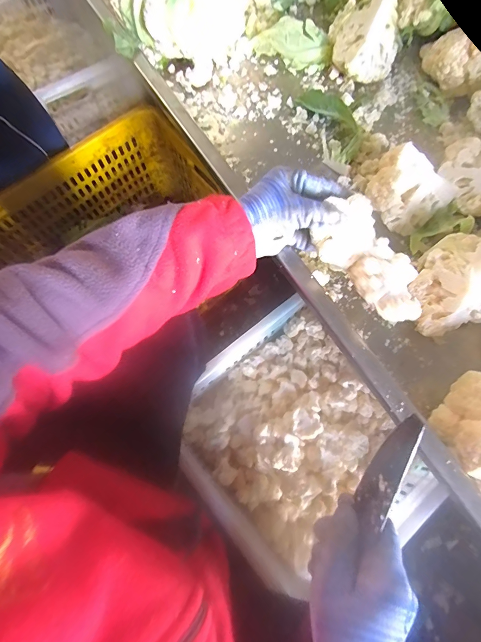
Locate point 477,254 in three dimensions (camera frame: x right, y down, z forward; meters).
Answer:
(0.237, -0.067, 0.340)

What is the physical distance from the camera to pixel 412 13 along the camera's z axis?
46.7 centimetres

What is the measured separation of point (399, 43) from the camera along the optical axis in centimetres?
50.5

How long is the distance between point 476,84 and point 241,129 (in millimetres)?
327

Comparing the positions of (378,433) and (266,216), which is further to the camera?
(378,433)

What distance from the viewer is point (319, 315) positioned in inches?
14.88

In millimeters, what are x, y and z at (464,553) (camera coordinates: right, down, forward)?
(432, 447, 662)

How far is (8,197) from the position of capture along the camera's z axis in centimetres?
60.5

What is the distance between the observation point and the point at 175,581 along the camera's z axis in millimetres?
209

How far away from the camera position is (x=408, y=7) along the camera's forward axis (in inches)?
18.48

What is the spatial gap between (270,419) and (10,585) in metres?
0.429

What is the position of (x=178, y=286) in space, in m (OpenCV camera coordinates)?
(-0.054, -0.030, 0.300)

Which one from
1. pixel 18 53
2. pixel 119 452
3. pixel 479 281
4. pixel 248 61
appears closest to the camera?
pixel 479 281

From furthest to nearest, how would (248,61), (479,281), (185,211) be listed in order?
(248,61), (479,281), (185,211)

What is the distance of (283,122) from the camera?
49.2 cm

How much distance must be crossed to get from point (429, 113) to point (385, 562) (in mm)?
573

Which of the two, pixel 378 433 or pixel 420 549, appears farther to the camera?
pixel 420 549

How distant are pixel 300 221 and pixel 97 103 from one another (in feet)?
2.303

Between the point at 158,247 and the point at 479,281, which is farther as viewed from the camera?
the point at 479,281

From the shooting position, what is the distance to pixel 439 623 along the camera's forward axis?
2.082 ft

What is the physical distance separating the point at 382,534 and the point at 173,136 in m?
0.669

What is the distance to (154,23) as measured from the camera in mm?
433

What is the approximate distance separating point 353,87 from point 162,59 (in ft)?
0.948
